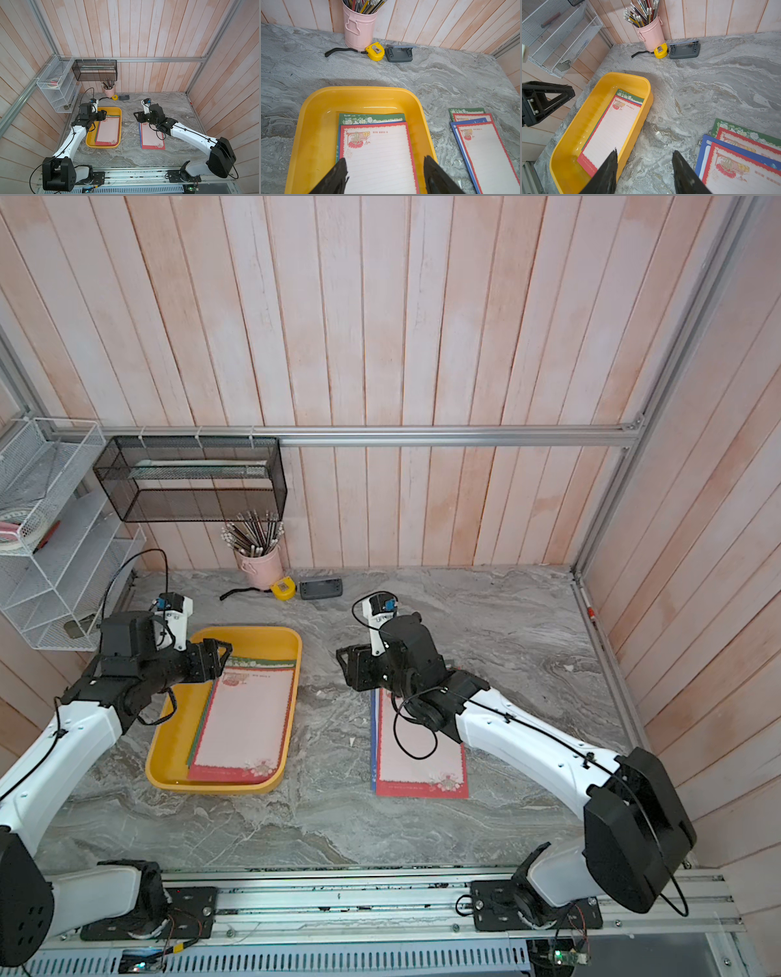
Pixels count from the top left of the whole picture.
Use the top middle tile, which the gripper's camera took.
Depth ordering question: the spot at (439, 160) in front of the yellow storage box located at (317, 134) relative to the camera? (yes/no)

no

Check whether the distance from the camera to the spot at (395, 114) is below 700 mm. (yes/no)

yes

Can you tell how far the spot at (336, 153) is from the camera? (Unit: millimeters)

around 222 mm

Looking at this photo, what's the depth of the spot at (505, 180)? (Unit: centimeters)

around 32.7 cm

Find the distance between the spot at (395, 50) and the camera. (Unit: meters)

around 0.396 m

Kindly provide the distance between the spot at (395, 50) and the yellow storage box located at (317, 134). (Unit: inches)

around 13.2 in

